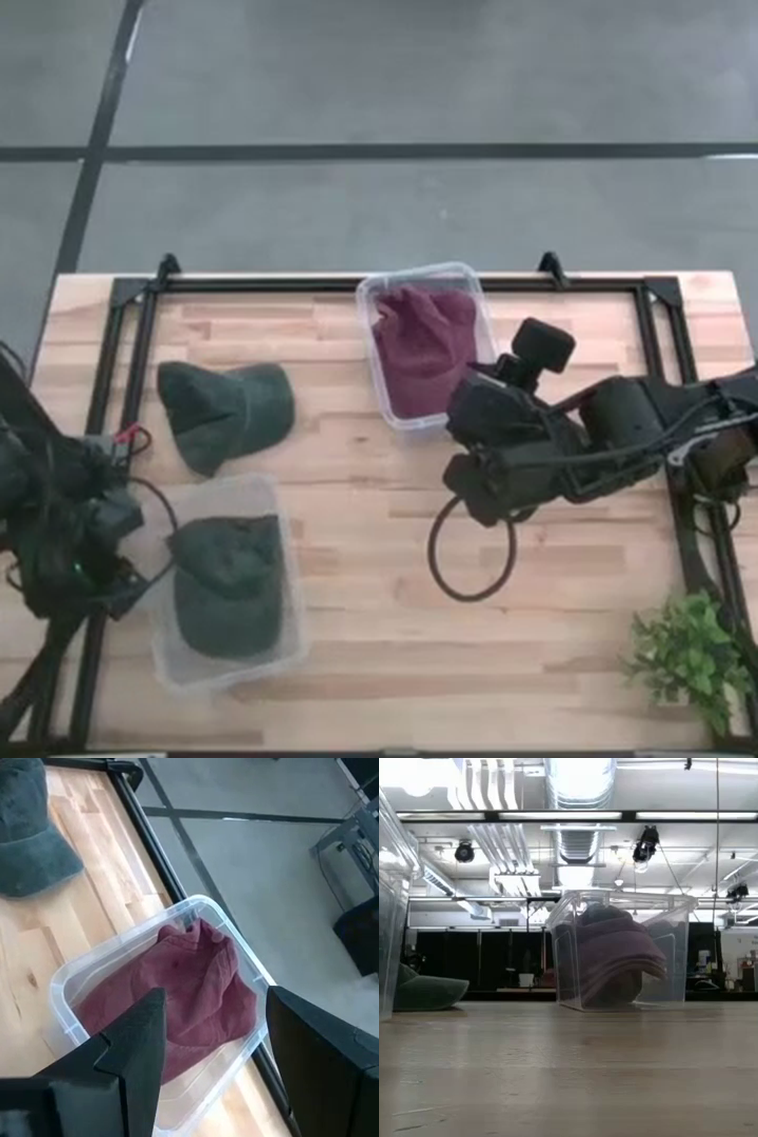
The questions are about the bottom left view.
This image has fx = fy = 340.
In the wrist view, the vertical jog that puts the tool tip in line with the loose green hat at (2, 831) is 4 cm up.
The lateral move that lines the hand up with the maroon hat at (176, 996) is 3 cm left.
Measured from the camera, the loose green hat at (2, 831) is 44 cm away.
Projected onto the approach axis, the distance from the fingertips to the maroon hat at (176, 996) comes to 24 cm.
